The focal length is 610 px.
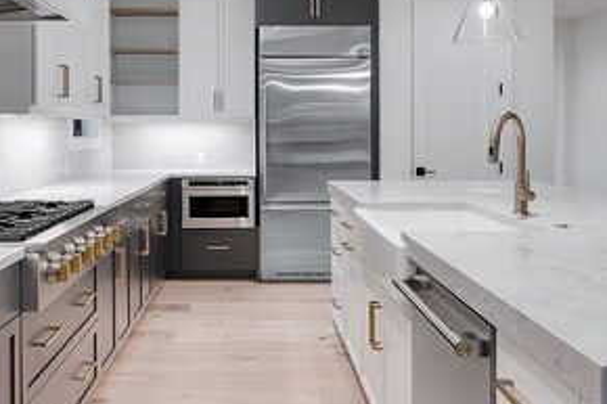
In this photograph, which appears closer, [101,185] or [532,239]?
[532,239]

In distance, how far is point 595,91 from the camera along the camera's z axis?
25.9 ft

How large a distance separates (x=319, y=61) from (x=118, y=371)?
8.85ft

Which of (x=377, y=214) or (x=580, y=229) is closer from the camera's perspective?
(x=580, y=229)

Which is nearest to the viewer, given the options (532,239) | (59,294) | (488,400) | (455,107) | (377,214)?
(488,400)

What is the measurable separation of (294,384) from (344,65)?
254 cm

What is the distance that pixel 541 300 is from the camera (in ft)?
3.69

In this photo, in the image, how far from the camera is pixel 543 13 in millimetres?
4769

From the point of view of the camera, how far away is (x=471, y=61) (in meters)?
4.77

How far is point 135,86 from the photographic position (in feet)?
17.1

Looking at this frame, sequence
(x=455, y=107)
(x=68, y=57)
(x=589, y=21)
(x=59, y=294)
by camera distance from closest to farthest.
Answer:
1. (x=59, y=294)
2. (x=68, y=57)
3. (x=455, y=107)
4. (x=589, y=21)

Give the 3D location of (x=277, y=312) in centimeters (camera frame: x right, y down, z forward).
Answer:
(-19, 72, 416)

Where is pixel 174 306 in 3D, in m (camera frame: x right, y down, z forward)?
(-0.90, 0.71, 4.25)

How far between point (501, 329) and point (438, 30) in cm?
396

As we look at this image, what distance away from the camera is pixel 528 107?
4875 millimetres

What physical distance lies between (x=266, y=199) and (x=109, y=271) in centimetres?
197

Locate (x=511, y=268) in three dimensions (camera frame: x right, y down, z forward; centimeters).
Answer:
(43, 13, 136)

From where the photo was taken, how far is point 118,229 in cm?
297

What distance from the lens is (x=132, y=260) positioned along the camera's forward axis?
11.7 feet

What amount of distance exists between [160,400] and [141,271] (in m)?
1.16

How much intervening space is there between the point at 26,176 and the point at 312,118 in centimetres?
220

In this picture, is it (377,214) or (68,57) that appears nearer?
(377,214)

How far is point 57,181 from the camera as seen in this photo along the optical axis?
12.6ft
